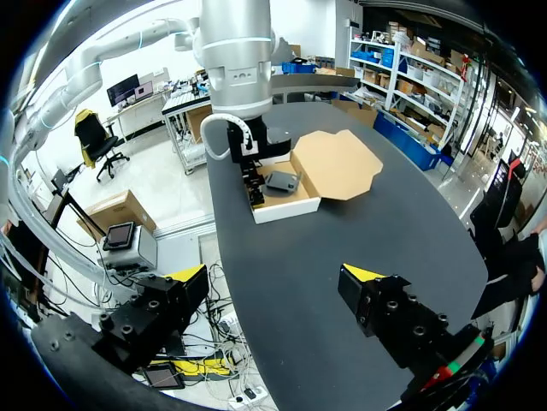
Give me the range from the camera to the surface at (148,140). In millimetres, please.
2432 mm
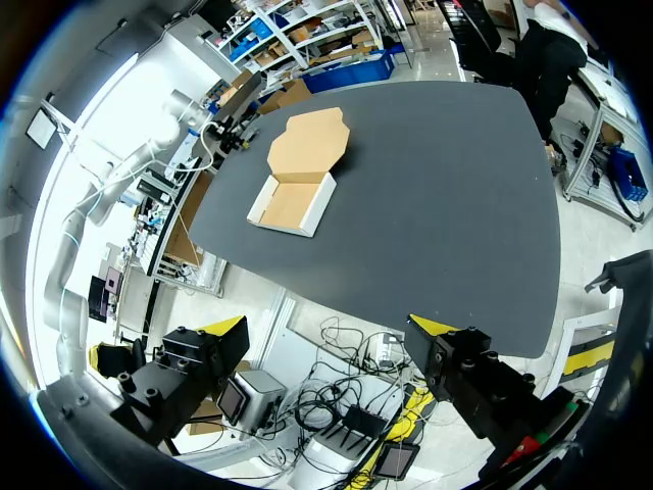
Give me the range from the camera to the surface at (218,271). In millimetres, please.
1669 mm
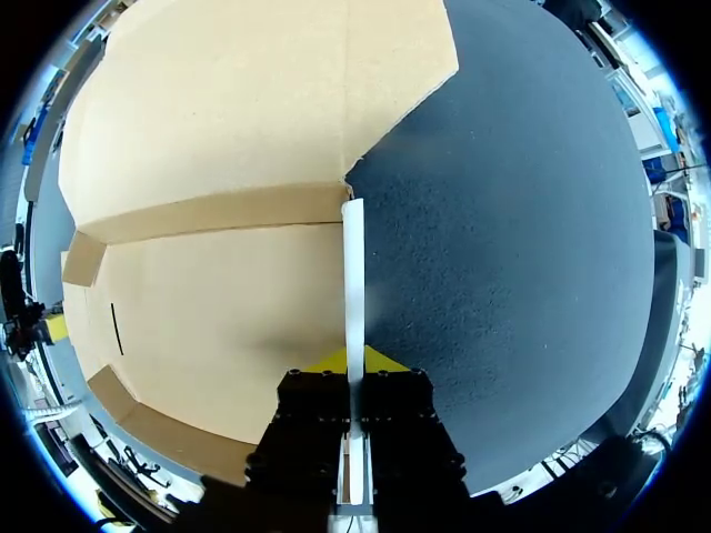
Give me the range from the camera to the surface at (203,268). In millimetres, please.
101 mm
